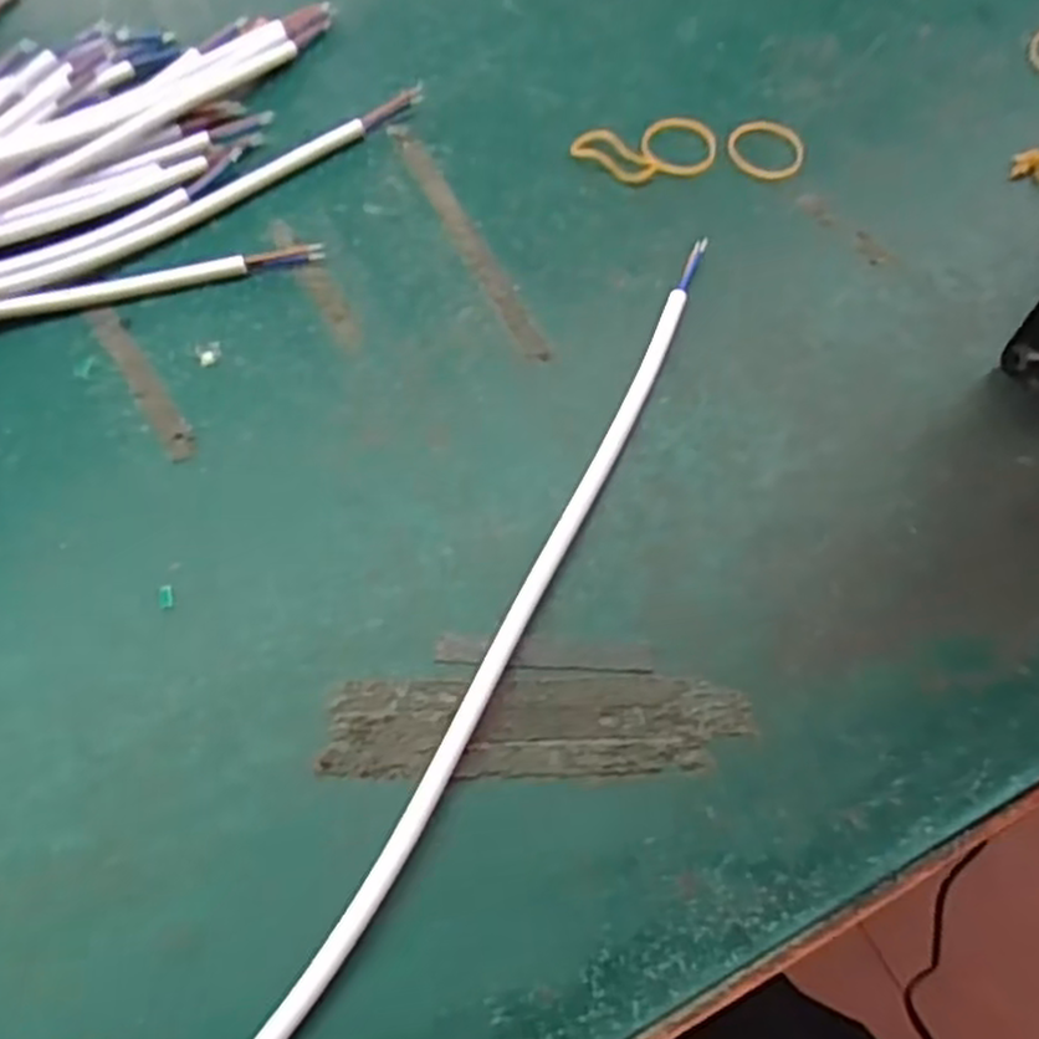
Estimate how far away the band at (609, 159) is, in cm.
36.6
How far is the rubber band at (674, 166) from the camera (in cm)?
37.0
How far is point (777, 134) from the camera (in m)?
0.366
